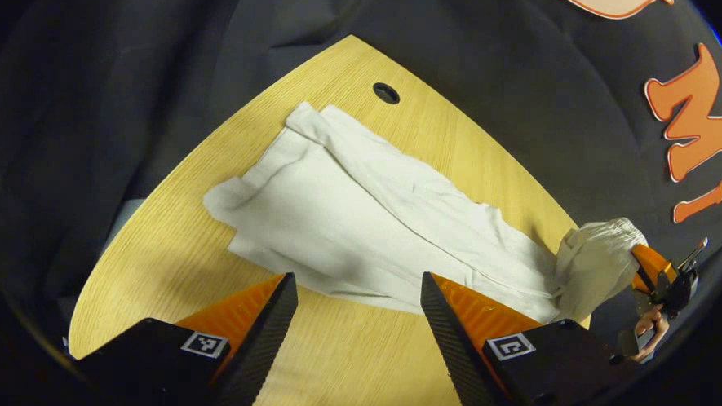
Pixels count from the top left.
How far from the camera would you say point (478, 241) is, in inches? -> Around 15.8 inches.
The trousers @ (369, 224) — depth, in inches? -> Roughly 12.5 inches.
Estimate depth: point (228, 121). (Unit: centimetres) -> Its depth is about 27.6 centimetres.
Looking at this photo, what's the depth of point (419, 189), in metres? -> Looks like 0.378 metres.
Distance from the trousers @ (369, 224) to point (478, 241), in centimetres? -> Best guess: 20.8 centimetres.
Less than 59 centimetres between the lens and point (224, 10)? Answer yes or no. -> Yes
